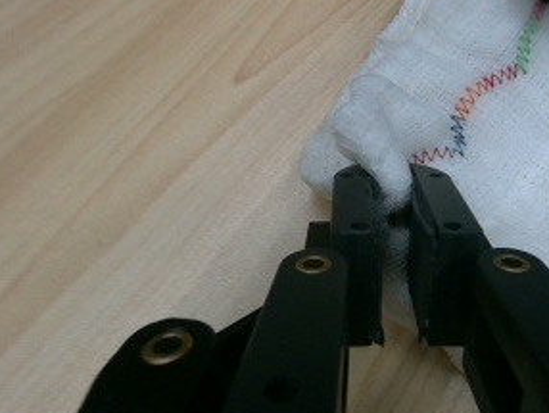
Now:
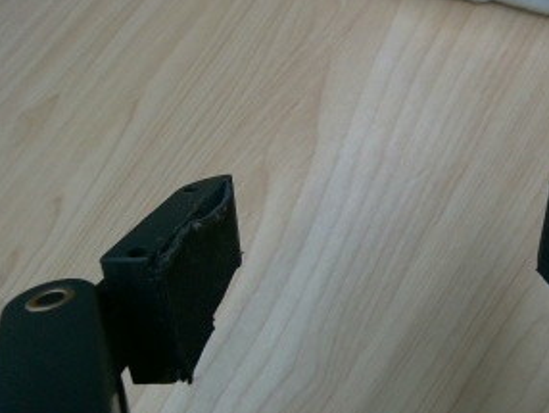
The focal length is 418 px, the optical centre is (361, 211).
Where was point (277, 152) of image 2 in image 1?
out of view
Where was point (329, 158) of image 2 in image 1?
out of view
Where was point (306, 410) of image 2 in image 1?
out of view
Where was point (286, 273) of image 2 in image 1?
out of view
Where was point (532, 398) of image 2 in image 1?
out of view
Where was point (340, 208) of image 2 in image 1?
out of view
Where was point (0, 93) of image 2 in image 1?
out of view
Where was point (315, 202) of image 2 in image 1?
out of view
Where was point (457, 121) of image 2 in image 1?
out of view
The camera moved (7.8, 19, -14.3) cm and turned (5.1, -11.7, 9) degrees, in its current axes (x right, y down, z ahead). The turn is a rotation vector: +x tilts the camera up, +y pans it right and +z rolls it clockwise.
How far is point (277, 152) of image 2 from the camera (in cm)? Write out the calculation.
Match in image 1: out of view, so can't triangulate
Estimated depth ~ 18.9 cm
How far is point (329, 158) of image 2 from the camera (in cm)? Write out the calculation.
Match in image 1: out of view, so can't triangulate
Estimated depth ~ 18.0 cm
